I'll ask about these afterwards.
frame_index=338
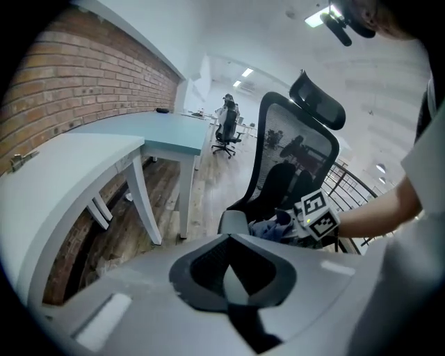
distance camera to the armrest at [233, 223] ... 269 millimetres
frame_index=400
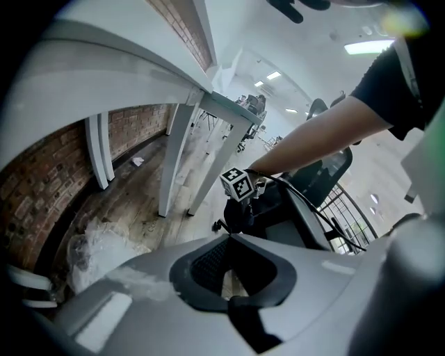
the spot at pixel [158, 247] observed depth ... 494 millimetres
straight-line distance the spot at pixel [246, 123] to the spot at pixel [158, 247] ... 782 millimetres
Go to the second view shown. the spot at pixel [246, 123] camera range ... 367 millimetres
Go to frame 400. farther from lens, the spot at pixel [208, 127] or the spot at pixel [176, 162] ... the spot at pixel [208, 127]
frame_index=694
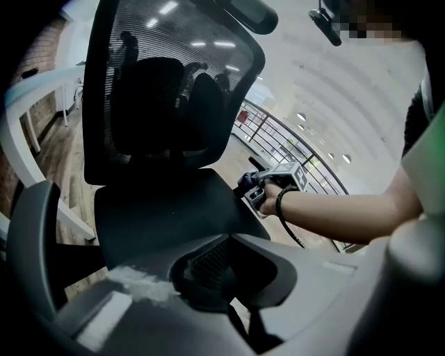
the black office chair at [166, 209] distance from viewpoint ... 285 millimetres
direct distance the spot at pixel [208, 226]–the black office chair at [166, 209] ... 142 millimetres
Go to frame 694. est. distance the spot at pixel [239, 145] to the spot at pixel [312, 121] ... 3658 millimetres
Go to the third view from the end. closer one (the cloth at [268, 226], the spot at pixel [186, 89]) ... the cloth at [268, 226]
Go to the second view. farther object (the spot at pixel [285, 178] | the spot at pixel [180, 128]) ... the spot at pixel [285, 178]
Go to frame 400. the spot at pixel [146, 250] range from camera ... 444 millimetres
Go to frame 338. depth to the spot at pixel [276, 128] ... 356 millimetres
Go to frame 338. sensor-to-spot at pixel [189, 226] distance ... 873 millimetres
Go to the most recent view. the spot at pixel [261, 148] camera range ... 2706 millimetres
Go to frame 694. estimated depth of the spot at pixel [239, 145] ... 2474 millimetres
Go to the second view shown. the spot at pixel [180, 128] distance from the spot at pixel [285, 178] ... 482 millimetres
